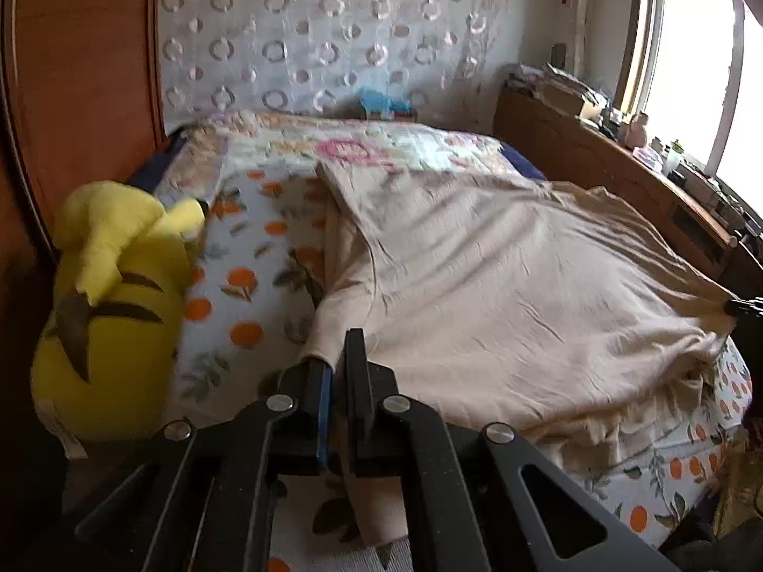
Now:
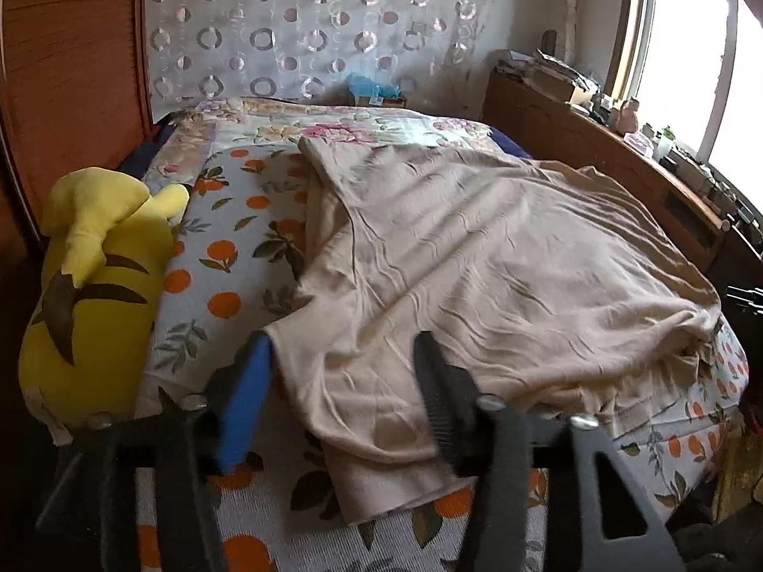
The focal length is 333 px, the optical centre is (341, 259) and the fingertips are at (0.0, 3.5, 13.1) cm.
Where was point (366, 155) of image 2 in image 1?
[382, 180]
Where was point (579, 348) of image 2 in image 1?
[589, 377]
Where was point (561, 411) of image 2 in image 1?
[568, 439]
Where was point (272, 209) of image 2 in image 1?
[291, 236]
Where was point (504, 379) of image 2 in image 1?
[520, 410]
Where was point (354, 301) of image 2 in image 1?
[374, 327]
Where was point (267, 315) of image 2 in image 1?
[289, 346]
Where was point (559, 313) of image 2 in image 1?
[570, 341]
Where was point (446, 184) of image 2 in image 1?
[462, 210]
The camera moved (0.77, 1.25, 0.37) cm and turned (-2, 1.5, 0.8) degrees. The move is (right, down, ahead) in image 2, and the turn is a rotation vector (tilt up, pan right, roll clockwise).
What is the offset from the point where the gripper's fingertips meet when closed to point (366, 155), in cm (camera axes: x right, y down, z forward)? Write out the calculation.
Same point in image 1: (382, 180)
Lens distortion: too large to triangulate
Estimated depth ≈ 34.3 cm
Right of the camera ≈ 2.6 cm
Down from the camera ≈ -11.1 cm
From the fingertips = (right, down, depth) − fingertips = (2.6, -11.1, 34.3) − (0.0, 3.5, 13.1) = (2.6, -14.6, 21.2) cm
Would closing now pinch that exact spot? no
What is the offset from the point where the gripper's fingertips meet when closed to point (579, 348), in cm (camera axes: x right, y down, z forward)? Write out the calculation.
Same point in image 1: (589, 377)
Lens distortion: too large to triangulate
Estimated depth ≈ 17.8 cm
Right of the camera ≈ 16.2 cm
Down from the camera ≈ 6.1 cm
From the fingertips = (right, down, depth) − fingertips = (16.2, 6.1, 17.8) − (0.0, 3.5, 13.1) = (16.2, 2.6, 4.7) cm
Would closing now pinch that exact spot? no
